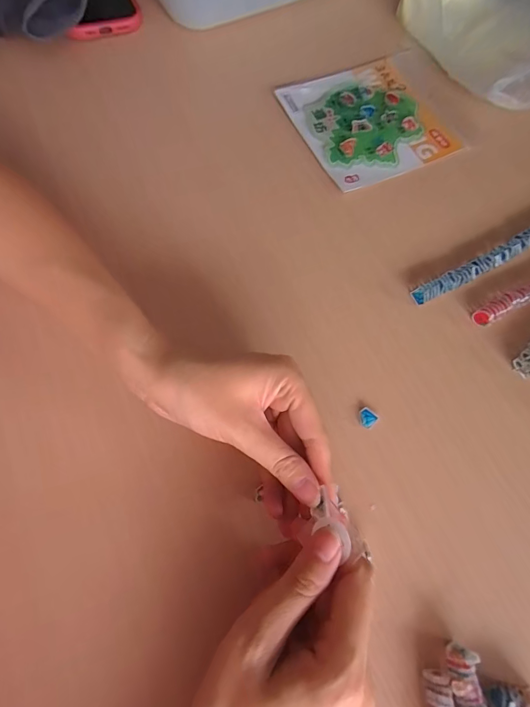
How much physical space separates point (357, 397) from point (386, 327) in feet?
0.203

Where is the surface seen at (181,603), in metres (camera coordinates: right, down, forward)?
(-0.050, 0.150, 0.225)

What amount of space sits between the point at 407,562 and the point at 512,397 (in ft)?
0.462

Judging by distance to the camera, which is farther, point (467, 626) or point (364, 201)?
point (364, 201)

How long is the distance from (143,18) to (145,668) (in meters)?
0.548

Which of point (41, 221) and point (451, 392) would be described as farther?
point (451, 392)

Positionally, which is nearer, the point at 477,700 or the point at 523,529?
the point at 477,700

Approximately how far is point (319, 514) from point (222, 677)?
3.24 inches

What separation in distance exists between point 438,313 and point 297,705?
0.257 m

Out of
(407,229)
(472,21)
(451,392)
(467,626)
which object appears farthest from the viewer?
(472,21)

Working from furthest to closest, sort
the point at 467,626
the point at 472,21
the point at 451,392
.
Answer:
the point at 472,21 > the point at 451,392 > the point at 467,626

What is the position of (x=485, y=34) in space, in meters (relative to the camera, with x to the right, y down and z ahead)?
(0.218, -0.317, 0.372)

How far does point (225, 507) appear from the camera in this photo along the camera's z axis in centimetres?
24.3

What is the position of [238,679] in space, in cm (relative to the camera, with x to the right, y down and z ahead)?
(-1.2, 14.0, 16.1)

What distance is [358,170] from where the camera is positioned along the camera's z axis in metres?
0.334

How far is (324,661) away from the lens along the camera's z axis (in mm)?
159

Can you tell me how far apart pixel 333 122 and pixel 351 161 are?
0.160 feet

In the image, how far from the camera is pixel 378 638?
221 mm

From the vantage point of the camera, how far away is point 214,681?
166 millimetres

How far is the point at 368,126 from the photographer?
0.347 metres

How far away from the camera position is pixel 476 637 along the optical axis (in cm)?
22.5

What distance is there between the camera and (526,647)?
0.226 metres

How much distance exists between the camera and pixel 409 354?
0.283m
